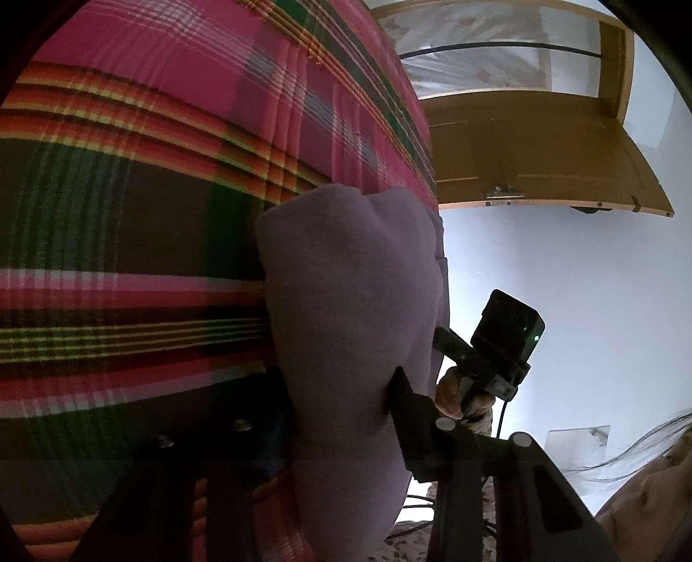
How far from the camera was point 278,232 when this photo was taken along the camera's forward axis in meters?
0.097

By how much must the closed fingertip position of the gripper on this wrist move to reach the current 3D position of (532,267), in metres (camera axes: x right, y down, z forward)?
(0.991, -0.218, 0.986)

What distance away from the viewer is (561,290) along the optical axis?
3.382 feet

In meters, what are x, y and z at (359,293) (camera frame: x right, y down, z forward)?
(0.007, -0.004, 0.103)

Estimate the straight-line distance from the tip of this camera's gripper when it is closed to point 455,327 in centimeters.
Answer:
135.5

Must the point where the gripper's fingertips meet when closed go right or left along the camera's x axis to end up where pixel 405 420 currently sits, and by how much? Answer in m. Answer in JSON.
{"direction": "right", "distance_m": 0.022}

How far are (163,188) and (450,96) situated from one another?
209.7cm

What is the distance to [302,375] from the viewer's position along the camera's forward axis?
3.90 inches

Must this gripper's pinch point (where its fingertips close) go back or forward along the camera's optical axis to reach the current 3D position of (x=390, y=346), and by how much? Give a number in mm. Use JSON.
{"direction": "back", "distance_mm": 21}

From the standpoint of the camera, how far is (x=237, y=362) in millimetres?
99

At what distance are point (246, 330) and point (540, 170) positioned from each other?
1413 mm

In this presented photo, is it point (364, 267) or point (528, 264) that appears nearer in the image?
point (364, 267)

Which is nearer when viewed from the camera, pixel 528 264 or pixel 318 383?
pixel 318 383

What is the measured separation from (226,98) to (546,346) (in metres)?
1.523

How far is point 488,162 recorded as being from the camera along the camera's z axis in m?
1.039

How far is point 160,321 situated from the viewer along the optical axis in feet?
0.230

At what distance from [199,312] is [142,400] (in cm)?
3.8

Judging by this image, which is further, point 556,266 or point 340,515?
point 556,266

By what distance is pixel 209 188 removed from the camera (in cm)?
8.2

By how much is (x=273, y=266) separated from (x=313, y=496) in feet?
0.339

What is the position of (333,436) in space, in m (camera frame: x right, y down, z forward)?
(-0.004, 0.055, 0.098)

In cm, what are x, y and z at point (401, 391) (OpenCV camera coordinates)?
(2.3, 3.5, 9.9)

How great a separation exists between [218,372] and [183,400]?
1.8 cm

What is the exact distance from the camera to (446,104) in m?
1.334

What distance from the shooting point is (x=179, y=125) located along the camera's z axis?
6.4cm
